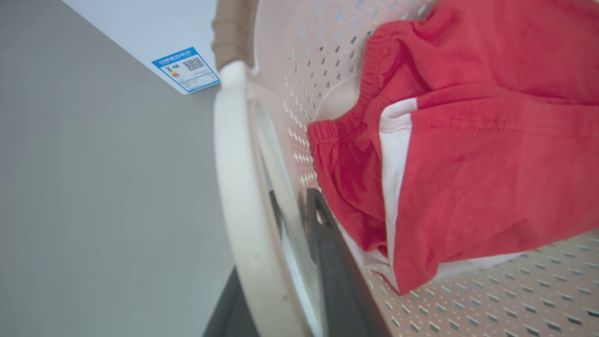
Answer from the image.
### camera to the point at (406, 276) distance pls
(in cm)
14.6 centimeters

